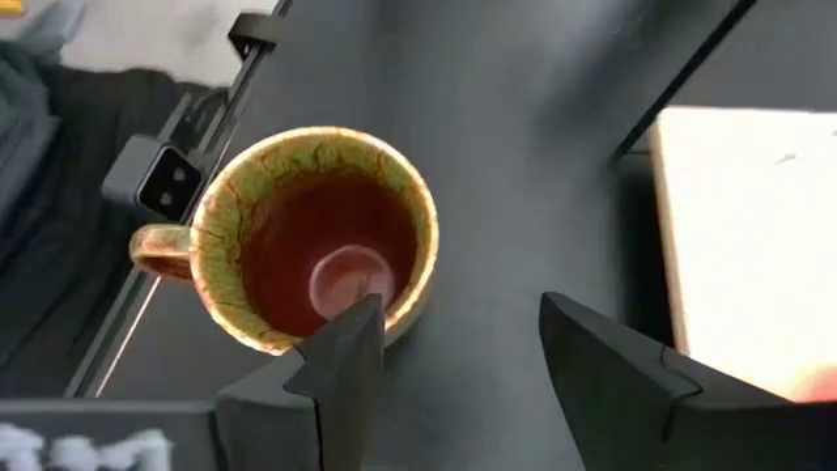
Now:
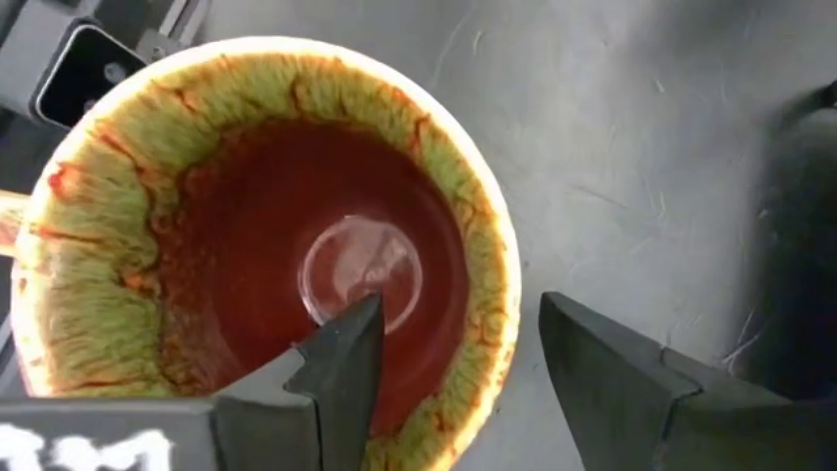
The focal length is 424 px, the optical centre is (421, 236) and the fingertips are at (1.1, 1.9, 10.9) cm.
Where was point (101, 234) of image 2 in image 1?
[221, 234]
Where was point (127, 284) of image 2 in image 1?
[231, 264]
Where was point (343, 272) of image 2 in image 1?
[342, 286]
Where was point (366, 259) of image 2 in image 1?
[358, 276]
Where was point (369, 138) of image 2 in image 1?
[353, 176]
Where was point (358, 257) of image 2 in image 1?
[353, 275]
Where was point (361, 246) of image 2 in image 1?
[354, 267]
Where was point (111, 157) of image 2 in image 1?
[229, 194]
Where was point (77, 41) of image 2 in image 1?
[162, 156]
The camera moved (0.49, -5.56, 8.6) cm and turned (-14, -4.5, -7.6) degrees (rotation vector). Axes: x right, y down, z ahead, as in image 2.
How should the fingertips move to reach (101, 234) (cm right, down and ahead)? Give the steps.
Same point in image 1: (221, 234)
Lens distortion: small
Corrected for the turn = (221, 234) rotated by (14, 4.5, 7.6) degrees = (262, 105)
Parallax in x = 262 - 101 = 161 px
Pixels from centre = 262 - 421 = -159 px
Depth = (focal length · move right - pixels from centre · move ahead) / parallax = (424 · 0.49 - (-159) · 8.6) / 161 = (207.76 - (-1367.4)) / 161 = 1575.16 / 161 = 9.8 cm
Right of the camera = (x - centre x) · depth / focal length = (101 - 421) · 9.8 / 424 = -7.4 cm
Down from the camera = (y - centre y) · depth / focal length = (234 - 236) · 9.8 / 424 = 0.0 cm
Offset = (right, down, depth) - fingertips = (-7.4, 0.0, 9.8) - (1.1, 1.9, 10.9) = (-8.5, -1.9, -1.1) cm
If I closed now, would that point be between the fingertips? no
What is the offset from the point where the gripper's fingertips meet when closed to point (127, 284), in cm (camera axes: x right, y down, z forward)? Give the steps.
Same point in image 1: (231, 264)
Lens distortion: small
Corrected for the turn = (231, 264) rotated by (14, 4.5, 7.6) degrees = (271, 137)
Parallax in y = 137 - 284 = -147 px
Pixels from centre = 137 - 236 = -99 px
Depth = (focal length · move down - pixels from centre · move ahead) / parallax = (424 · (-5.56) - (-99) · 8.6) / (-147) = (-2357.44 - (-851.4)) / (-147) = -1506.04 / (-147) = 10.2 cm
Right of the camera ≈ -7.2 cm
Down from the camera ≈ 1.2 cm
Offset = (right, down, depth) - fingertips = (-7.2, 1.2, 10.2) - (1.1, 1.9, 10.9) = (-8.3, -0.7, -0.7) cm
If I closed now, would that point be between the fingertips? no
